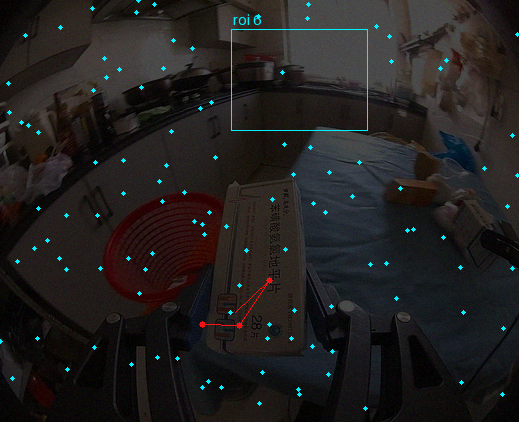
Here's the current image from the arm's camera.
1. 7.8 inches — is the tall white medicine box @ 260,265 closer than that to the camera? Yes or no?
Yes.
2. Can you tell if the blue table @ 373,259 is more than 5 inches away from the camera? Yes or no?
Yes.
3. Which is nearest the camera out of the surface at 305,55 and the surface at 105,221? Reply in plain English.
Out of the surface at 305,55 and the surface at 105,221, closest to the camera is the surface at 105,221.
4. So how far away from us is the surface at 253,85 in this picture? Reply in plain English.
The surface at 253,85 appears at a camera distance of 58.5 inches.
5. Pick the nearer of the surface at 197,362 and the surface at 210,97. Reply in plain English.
Comparing the surface at 197,362 and the surface at 210,97, the smaller distance from the camera belongs to the surface at 197,362.
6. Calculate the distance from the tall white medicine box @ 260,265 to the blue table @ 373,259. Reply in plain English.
The distance separating the tall white medicine box @ 260,265 and the blue table @ 373,259 is roughly 6.9 inches.
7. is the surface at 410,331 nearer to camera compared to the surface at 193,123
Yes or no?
Yes.
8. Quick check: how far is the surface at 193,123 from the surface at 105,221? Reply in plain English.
In the real scene, the surface at 193,123 and the surface at 105,221 are separated by 24.8 inches, point to point.
